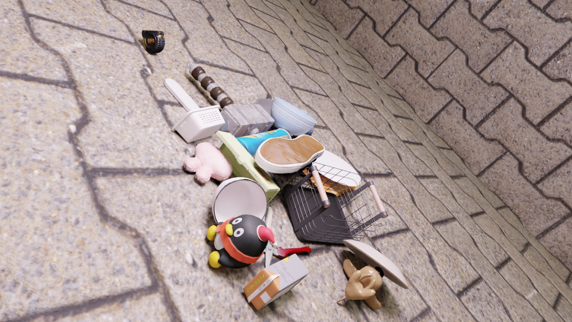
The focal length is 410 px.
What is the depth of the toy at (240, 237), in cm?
77.4
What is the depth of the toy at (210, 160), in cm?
93.4
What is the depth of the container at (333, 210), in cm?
104.6
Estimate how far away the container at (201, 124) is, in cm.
101.3
